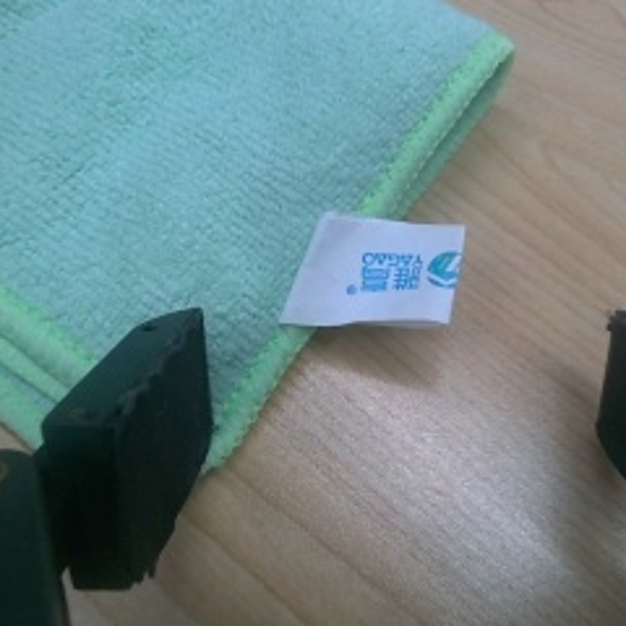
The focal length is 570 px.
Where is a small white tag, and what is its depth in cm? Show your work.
Location: (379, 272)
Endpoints: (368, 323), (377, 219)
Apparent span = sqrt((377 - 368)^2 + (323 - 219)^2) = 104 px
Real span ≈ 1.8 cm
Depth = focal length * real span / apparent span = 570 * 1.8 / 104 = 9.9 cm
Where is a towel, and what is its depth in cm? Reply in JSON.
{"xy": [131, 142], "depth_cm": 11.1}
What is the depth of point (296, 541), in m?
0.098
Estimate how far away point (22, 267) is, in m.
0.102
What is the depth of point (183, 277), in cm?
9.9
